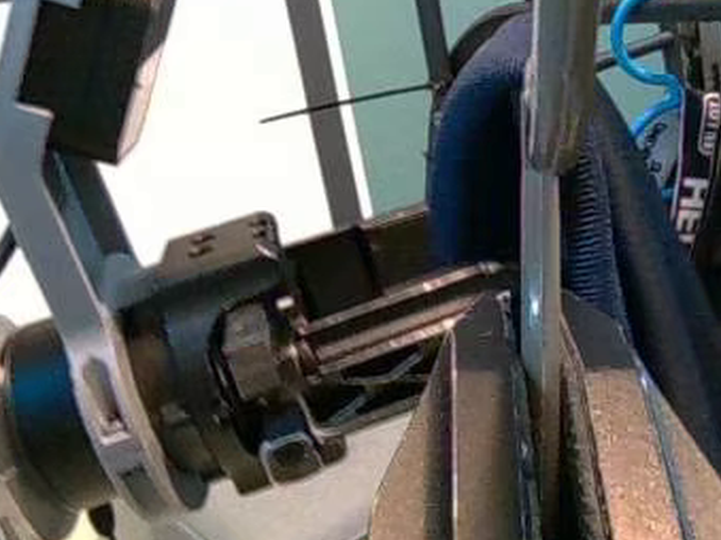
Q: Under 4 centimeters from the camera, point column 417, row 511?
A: no
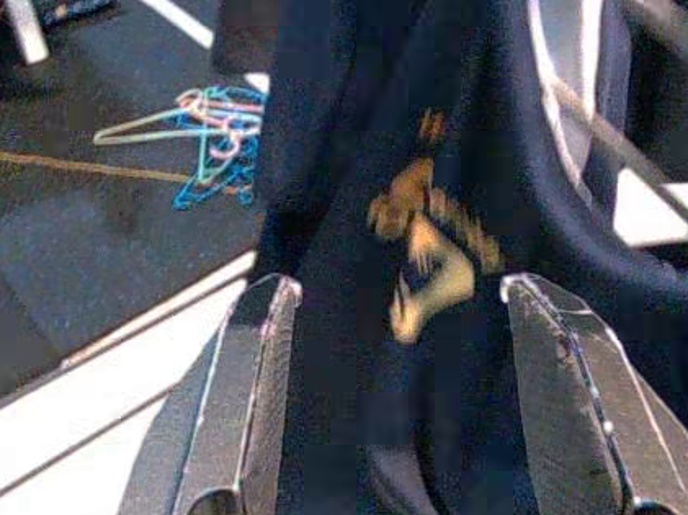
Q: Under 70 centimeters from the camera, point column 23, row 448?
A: no
